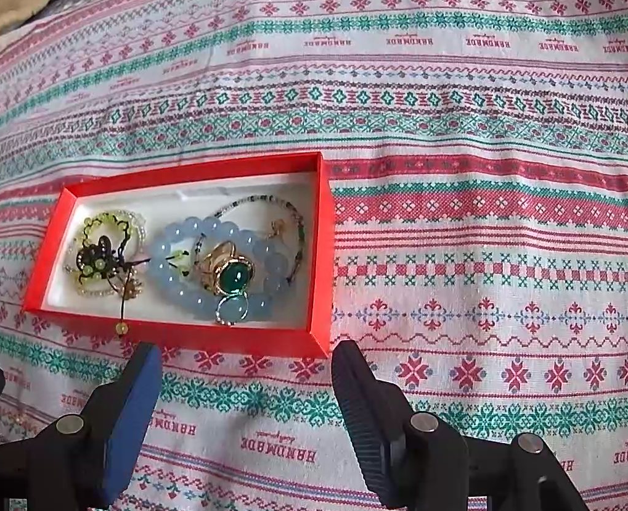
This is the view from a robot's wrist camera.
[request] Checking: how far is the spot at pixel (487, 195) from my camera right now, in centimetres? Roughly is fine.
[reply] Its depth is about 21 centimetres.
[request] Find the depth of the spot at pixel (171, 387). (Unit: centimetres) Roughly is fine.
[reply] Somewhere near 20 centimetres.
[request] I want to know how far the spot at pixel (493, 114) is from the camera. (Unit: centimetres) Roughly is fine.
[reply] The camera is 24 centimetres from the spot at pixel (493, 114).
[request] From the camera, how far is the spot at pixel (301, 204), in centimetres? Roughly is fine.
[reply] Estimated at 20 centimetres.
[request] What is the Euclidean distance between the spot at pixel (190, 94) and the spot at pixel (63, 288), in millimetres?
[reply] Around 189 millimetres.
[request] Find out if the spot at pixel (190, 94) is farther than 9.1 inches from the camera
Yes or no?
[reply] Yes.
